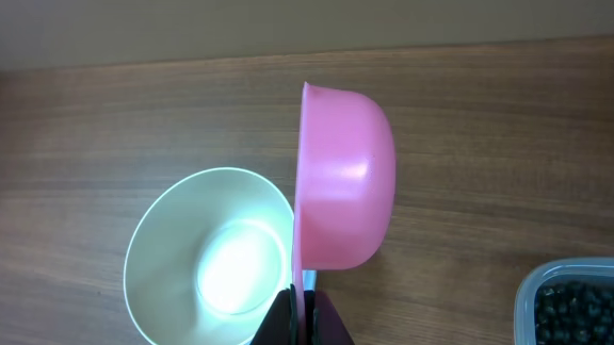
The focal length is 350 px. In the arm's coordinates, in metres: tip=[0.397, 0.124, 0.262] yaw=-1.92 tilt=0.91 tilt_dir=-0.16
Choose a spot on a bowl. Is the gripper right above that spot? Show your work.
Bowl: pixel (603, 272)
Spot straight below the gripper: (369, 339)
Gap right in the picture ≈ 0.178 m
Gap up in the picture ≈ 0.041 m
Picture right, in the arm's axes = (cos(yaw), sin(yaw)) = (cos(-1.92), sin(-1.92)) = (-0.342, -0.940)
Picture up, in the arm's axes = (-sin(yaw), cos(yaw)) = (0.940, -0.342)
Move = gap right · picture right + gap up · picture up = 0.178 · (-0.342, -0.940) + 0.041 · (0.940, -0.342) = (-0.022, -0.181) m
Goal = tip + move = (0.397, 0.124) + (-0.022, -0.181) = (0.375, -0.057) m
Length of the move = √((-0.022)² + (-0.181)²) = 0.182 m
Lined up (within 0.02 m)? 0.182 ≥ 0.02, so no
